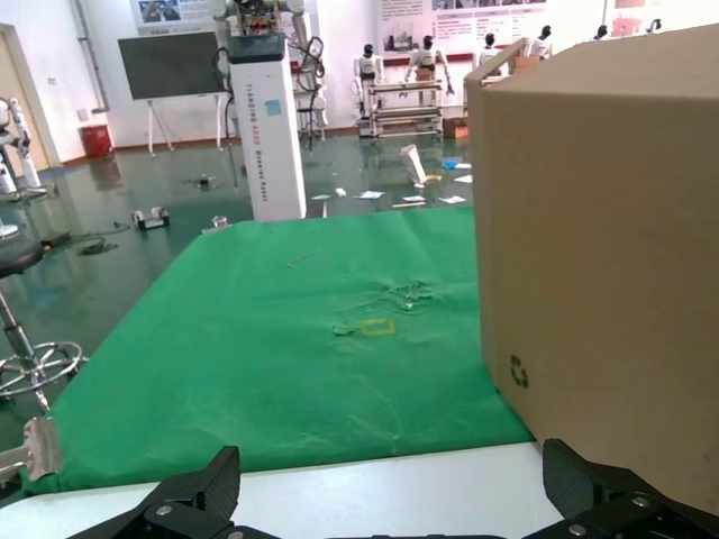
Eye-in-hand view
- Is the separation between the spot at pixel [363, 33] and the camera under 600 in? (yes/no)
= yes
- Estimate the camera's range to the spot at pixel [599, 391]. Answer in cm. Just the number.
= 23.9
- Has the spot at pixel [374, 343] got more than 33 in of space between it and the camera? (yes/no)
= no
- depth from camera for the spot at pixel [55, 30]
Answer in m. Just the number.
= 5.359
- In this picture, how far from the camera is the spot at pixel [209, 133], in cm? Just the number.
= 633.0
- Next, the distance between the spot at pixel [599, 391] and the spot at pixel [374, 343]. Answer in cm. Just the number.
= 26.5
